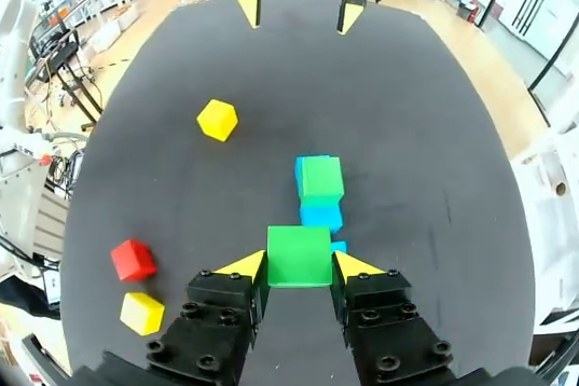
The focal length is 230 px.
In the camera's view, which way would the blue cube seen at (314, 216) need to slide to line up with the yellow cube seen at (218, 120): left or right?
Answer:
left
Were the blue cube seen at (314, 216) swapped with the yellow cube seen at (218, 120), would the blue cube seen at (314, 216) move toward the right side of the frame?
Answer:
no
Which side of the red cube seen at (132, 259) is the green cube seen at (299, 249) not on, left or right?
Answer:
left
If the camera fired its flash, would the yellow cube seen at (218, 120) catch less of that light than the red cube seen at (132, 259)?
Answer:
yes
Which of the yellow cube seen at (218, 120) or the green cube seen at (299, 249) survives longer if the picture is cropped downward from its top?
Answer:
the green cube
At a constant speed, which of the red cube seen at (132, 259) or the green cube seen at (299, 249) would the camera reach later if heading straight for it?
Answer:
the red cube
